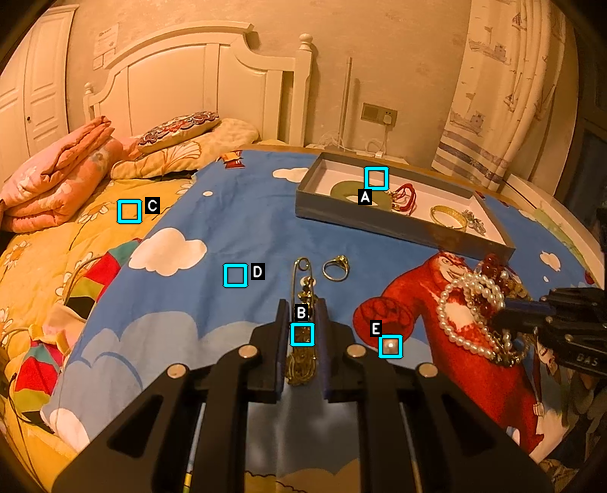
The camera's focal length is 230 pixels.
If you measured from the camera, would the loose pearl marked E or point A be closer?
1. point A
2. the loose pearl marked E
2
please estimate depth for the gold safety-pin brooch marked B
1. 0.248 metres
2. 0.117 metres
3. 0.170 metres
2
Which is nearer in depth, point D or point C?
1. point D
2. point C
1
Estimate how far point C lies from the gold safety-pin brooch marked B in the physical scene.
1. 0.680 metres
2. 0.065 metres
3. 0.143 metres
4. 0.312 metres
1
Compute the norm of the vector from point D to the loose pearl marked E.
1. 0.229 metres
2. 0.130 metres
2
